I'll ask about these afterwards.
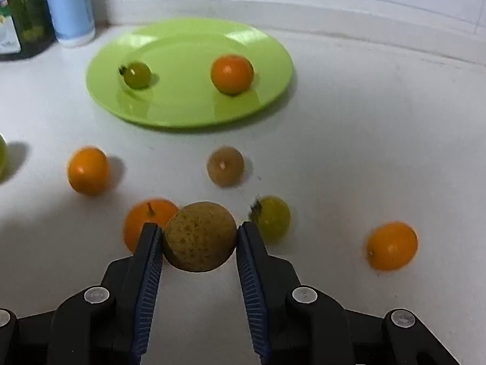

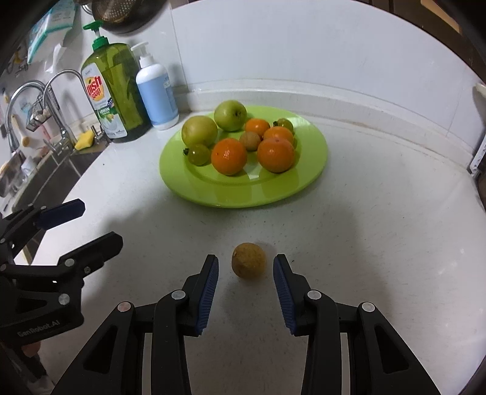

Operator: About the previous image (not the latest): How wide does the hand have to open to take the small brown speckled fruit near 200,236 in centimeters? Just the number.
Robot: 2.6
